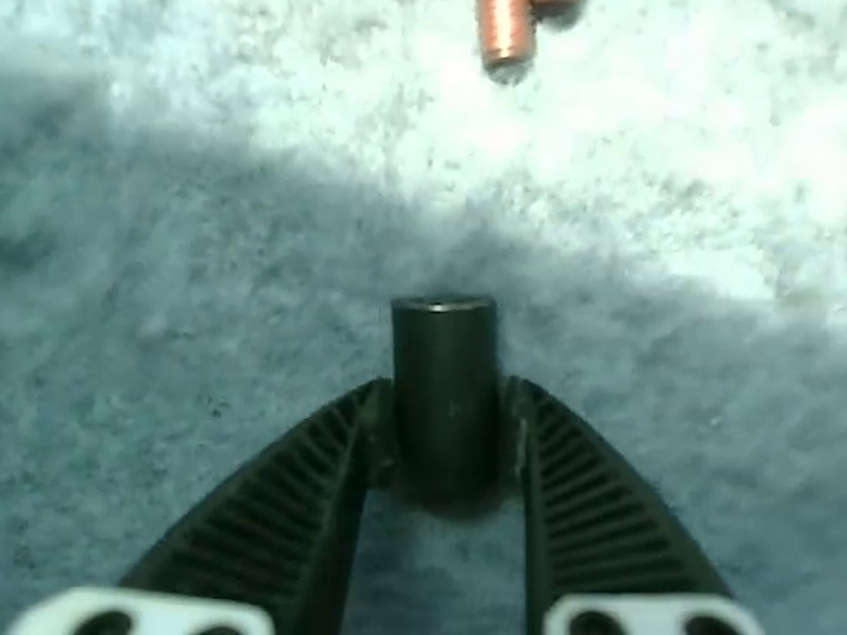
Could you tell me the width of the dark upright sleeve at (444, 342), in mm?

17

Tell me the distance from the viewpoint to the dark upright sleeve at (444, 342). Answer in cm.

10.8

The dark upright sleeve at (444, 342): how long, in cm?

3.5

